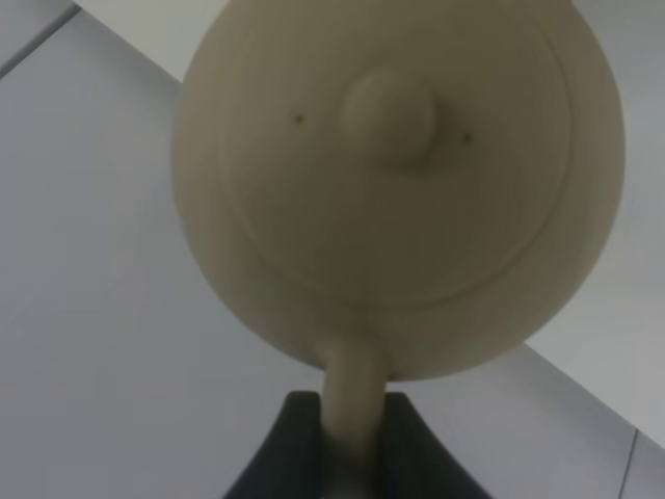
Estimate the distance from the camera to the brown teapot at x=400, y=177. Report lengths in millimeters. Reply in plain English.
The camera depth at the brown teapot at x=400, y=177 is 104 millimetres.
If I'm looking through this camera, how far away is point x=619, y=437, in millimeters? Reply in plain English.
The z-distance from the camera to point x=619, y=437 is 375 millimetres.
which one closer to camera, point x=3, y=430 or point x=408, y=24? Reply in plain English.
Between point x=3, y=430 and point x=408, y=24, the lens is nearest to point x=408, y=24.
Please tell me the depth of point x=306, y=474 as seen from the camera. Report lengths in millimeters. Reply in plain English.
In this image, the depth of point x=306, y=474 is roughly 89 millimetres.
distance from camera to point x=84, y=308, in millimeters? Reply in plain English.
Seen from the camera, point x=84, y=308 lies at a depth of 284 millimetres.
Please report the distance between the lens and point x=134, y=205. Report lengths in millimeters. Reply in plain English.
From the look of it, point x=134, y=205 is 303 millimetres from the camera.
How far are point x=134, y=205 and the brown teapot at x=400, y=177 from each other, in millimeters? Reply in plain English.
Measured in 3D, the distance from point x=134, y=205 to the brown teapot at x=400, y=177 is 227 millimetres.
